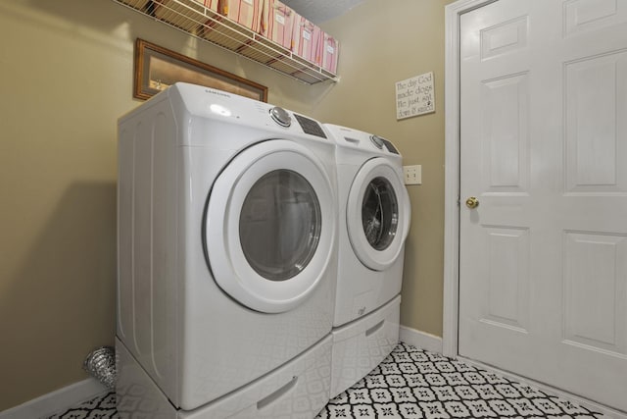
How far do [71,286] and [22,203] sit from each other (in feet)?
1.21

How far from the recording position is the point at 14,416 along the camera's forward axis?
1.10 metres

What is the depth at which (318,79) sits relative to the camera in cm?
228

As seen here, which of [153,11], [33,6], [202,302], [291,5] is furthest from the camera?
[291,5]

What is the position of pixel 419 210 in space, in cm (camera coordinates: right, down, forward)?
(64, 1, 181)

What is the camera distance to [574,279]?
1.33 meters

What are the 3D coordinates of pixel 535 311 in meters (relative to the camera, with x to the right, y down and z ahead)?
(1.06, 0.48, 1.42)

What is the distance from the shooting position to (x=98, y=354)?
1260mm

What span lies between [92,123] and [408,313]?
6.28ft

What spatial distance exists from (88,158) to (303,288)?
3.56 feet

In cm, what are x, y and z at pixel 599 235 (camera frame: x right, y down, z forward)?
(121, 11, 127)

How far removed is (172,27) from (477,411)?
2.28m

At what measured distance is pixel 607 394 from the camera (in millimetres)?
1252

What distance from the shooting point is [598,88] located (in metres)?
1.27

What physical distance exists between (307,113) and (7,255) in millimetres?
1898

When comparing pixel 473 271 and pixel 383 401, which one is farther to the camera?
pixel 473 271

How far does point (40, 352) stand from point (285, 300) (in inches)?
41.2

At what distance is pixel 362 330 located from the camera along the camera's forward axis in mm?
1374

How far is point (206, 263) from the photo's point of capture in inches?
31.2

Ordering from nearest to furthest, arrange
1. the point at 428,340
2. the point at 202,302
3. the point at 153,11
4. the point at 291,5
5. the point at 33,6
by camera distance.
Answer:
the point at 202,302 → the point at 33,6 → the point at 153,11 → the point at 428,340 → the point at 291,5

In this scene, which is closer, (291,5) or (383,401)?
(383,401)

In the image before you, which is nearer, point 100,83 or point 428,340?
point 100,83

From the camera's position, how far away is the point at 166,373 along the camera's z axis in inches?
33.9
